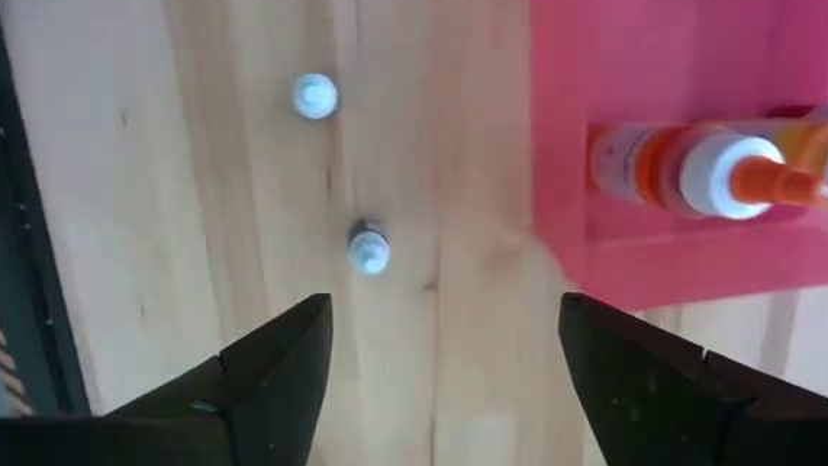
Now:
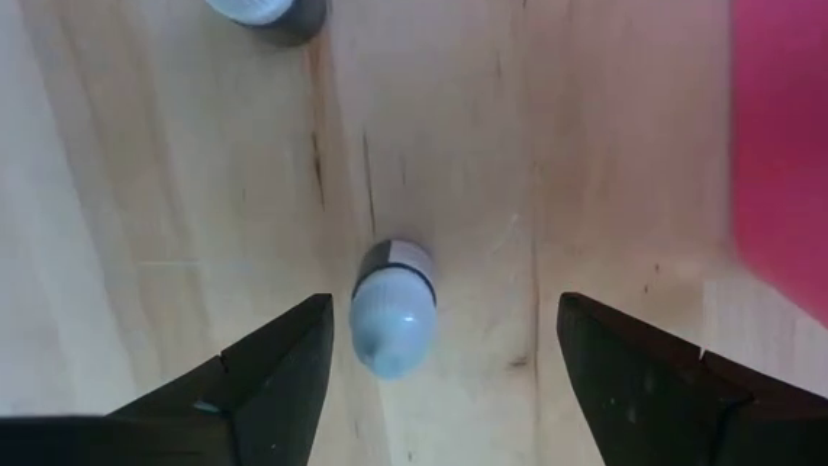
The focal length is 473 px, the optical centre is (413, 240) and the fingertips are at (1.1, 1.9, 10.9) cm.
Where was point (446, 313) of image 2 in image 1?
[390, 257]
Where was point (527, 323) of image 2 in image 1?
[433, 263]
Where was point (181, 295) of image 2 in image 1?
[247, 244]
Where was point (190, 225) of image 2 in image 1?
[258, 208]
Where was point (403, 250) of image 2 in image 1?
[372, 222]
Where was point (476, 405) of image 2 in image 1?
[404, 312]
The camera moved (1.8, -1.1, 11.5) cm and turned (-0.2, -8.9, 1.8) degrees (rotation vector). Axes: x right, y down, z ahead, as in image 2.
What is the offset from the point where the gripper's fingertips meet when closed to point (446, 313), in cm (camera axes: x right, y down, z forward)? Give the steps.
Same point in image 1: (390, 257)
Lens distortion: small
Corrected for the turn = (390, 257) rotated by (0.2, 8.9, -1.8) degrees = (464, 255)
Shift in y = 255 - 313 = -58 px
Pixels from centre = 255 - 240 = 15 px
Depth = (focal length * move down - pixels from centre * move ahead) / shift = (473 * (-1.1) - 15 * 11.5) / (-58) = (-520.3 - 172.5) / (-58) = -692.8 / (-58) = 11.9 cm
Right of the camera = (x - centre x) * depth / focal length = (446 - 413) * 11.9 / 473 = 0.8 cm
Down from the camera = (y - centre y) * depth / focal length = (313 - 240) * 11.9 / 473 = 1.8 cm
Offset = (right, down, depth) - fingertips = (0.8, 1.8, 11.9) - (1.1, 1.9, 10.9) = (-0.3, -0.1, 1.0) cm
Between the fingers? maybe
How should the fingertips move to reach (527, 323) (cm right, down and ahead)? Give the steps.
Same point in image 1: (433, 263)
Lens distortion: small
Corrected for the turn = (433, 263) rotated by (0.2, 8.9, -1.8) degrees = (508, 260)
Shift in y = 260 - 323 = -63 px
Pixels from centre = 260 - 240 = 20 px
Depth = (focal length * move down - pixels from centre * move ahead) / shift = (473 * (-1.1) - 20 * 11.5) / (-63) = (-520.3 - 230) / (-63) = -750.3 / (-63) = 11.9 cm
Right of the camera = (x - centre x) * depth / focal length = (527 - 413) * 11.9 / 473 = 2.9 cm
Down from the camera = (y - centre y) * depth / focal length = (323 - 240) * 11.9 / 473 = 2.1 cm
Offset = (right, down, depth) - fingertips = (2.9, 2.1, 11.9) - (1.1, 1.9, 10.9) = (1.8, 0.2, 1.0) cm
Between the fingers? maybe
